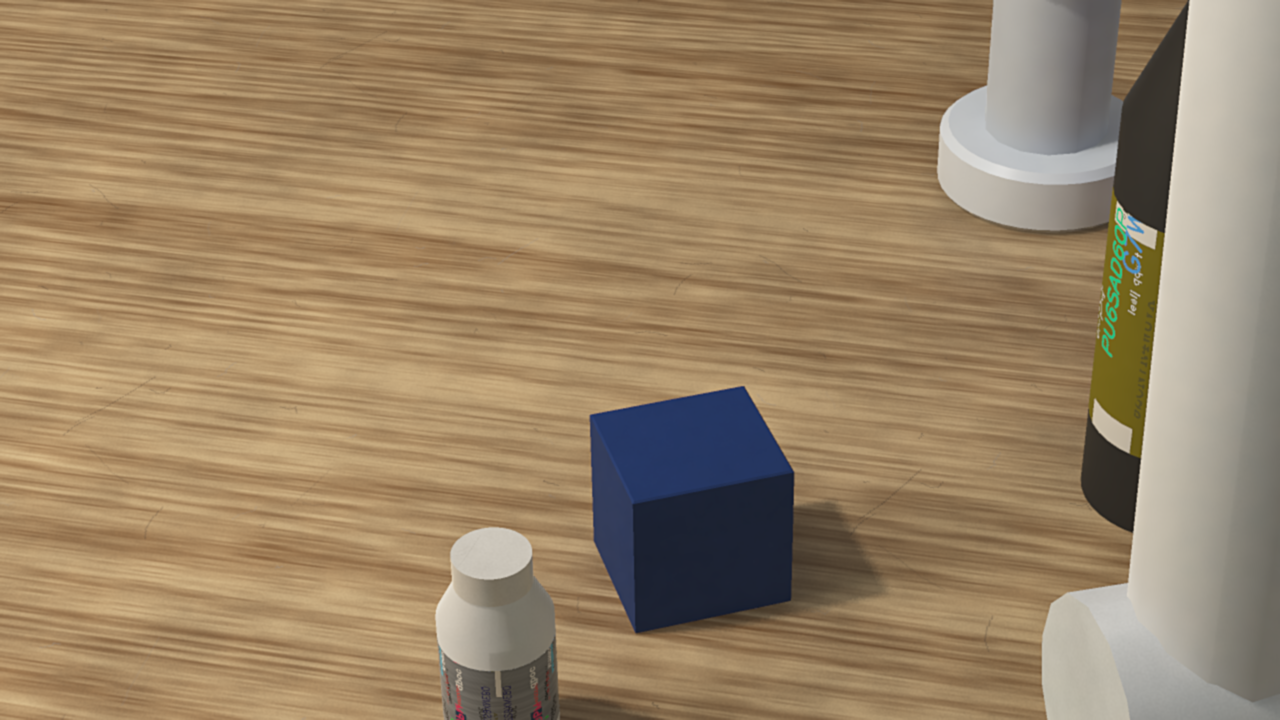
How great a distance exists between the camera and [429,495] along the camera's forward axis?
1067 millimetres

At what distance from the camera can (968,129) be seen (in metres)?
1.258

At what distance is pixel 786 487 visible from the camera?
3.178 ft

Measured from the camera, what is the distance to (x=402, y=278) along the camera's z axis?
1213mm

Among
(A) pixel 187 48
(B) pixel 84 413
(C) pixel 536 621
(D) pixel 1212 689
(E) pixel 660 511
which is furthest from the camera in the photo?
(A) pixel 187 48

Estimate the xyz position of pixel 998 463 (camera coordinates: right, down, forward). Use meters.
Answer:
(0.160, 0.046, 1.080)

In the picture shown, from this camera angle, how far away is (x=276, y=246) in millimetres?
1240

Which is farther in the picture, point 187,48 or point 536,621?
point 187,48

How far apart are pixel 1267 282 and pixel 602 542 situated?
0.427m

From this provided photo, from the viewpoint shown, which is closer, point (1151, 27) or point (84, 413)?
point (84, 413)

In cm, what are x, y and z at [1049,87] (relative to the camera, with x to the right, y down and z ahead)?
(20.5, -13.7, 121.3)

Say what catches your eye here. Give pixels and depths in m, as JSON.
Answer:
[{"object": "bottle", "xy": [496, 633], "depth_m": 0.884}]

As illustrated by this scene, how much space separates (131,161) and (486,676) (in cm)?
52.6

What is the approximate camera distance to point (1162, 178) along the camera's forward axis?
943mm

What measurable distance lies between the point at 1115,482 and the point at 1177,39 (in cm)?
20.2

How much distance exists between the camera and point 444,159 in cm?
131.0

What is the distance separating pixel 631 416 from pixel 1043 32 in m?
0.340

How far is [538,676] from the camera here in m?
0.901
